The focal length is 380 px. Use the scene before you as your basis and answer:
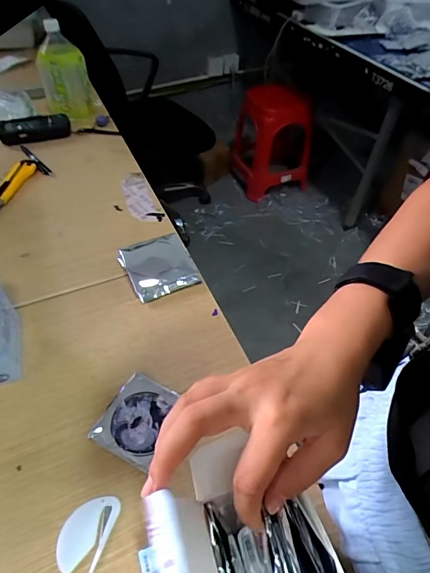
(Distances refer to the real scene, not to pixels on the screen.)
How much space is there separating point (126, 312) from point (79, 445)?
190 mm

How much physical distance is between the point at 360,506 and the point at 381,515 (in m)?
0.021

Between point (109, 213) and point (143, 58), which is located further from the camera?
point (143, 58)

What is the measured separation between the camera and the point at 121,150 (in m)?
0.858

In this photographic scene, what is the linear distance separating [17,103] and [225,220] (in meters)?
1.059

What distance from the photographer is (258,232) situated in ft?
5.900

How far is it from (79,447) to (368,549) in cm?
30.8

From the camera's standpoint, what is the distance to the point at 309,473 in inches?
8.48

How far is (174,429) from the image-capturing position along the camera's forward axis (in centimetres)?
20.7

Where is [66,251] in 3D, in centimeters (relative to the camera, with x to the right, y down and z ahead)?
(-25.1, -5.9, 64.1)

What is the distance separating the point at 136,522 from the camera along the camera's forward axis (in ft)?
1.256

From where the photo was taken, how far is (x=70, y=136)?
904 millimetres

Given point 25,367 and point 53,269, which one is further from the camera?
point 53,269

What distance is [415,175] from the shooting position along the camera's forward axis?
62.79 inches

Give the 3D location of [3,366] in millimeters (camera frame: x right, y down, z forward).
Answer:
(-253, 96, 454)

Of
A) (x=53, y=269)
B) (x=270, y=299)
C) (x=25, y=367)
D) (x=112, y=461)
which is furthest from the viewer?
(x=270, y=299)

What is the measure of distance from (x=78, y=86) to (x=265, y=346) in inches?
38.48

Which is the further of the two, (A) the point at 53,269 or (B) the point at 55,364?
(A) the point at 53,269

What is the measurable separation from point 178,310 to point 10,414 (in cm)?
24.7

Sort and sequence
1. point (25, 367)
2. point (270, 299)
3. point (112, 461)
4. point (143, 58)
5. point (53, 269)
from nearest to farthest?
point (112, 461) < point (25, 367) < point (53, 269) < point (270, 299) < point (143, 58)

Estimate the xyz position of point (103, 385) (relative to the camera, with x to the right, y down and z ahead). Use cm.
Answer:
(-14.1, 12.5, 47.9)

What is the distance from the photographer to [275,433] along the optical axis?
0.663 ft

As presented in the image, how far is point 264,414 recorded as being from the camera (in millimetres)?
207
